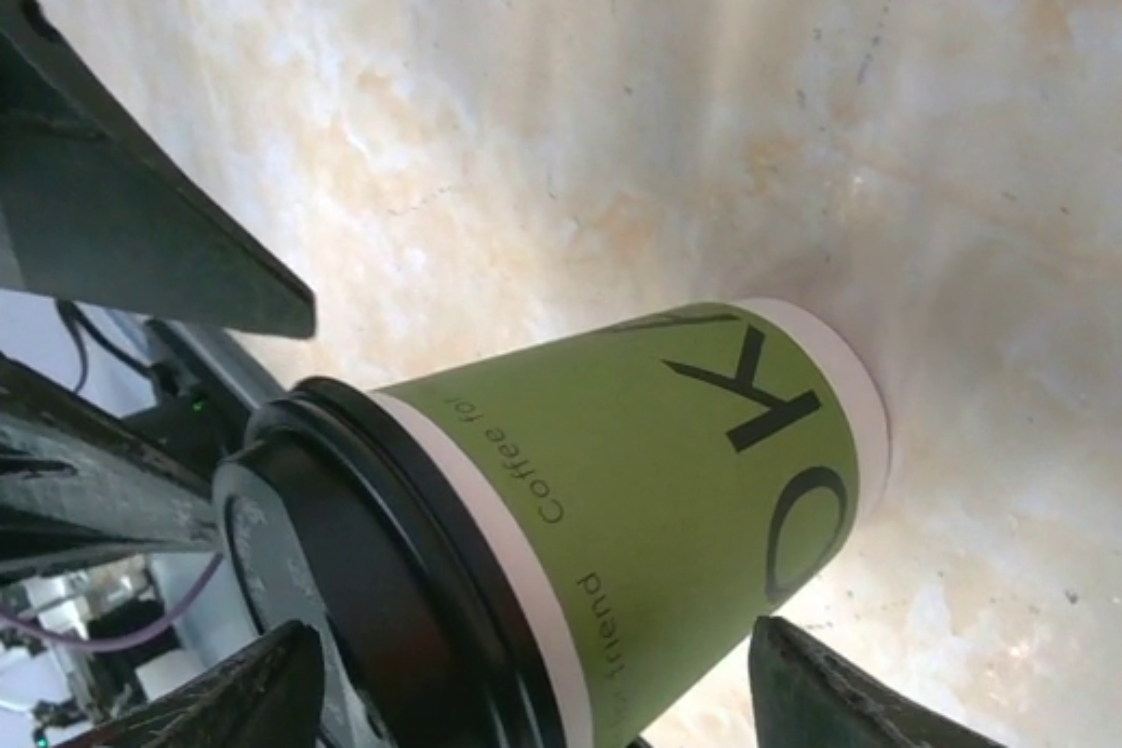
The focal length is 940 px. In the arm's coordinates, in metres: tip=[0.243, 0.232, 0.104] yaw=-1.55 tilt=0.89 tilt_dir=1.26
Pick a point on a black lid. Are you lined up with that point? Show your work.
Black lid: at (359, 554)
Spot straight below the gripper: (535, 634)
Gap right in the picture ≈ -0.011 m
Gap up in the picture ≈ 0.021 m
Picture right, in the arm's axes = (cos(yaw), sin(yaw)) = (cos(-1.55), sin(-1.55)) = (0.021, -1.000)
Picture up, in the arm's axes = (-sin(yaw), cos(yaw)) = (1.000, 0.021)
Move = gap right × picture right + gap up × picture up = -0.011 × (0.021, -1.000) + 0.021 × (1.000, 0.021) = (0.021, 0.011) m
Goal = tip + move = (0.243, 0.232) + (0.021, 0.011) = (0.264, 0.243) m
Distance to move = √(0.021² + 0.011²) = 0.024 m
Lined up (within 0.02 m)? 0.024 ≥ 0.02, so no
